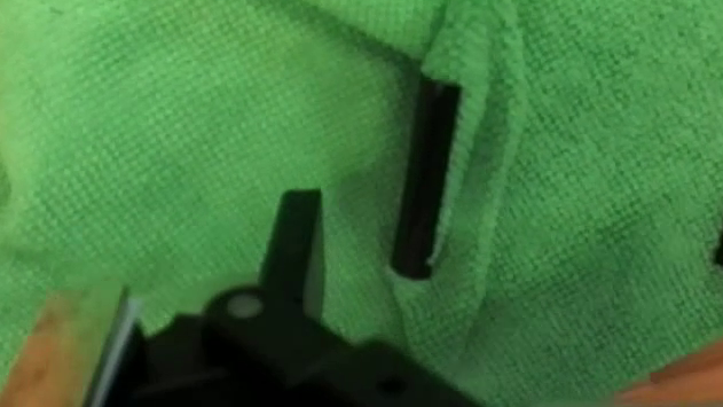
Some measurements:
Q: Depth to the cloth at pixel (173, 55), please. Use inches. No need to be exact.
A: Approx. 7in
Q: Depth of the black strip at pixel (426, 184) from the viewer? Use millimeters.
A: Approx. 176mm
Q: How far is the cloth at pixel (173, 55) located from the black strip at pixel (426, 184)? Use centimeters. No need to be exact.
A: Approx. 6cm
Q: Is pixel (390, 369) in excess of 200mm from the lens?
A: Nope
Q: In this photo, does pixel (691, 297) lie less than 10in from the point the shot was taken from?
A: Yep
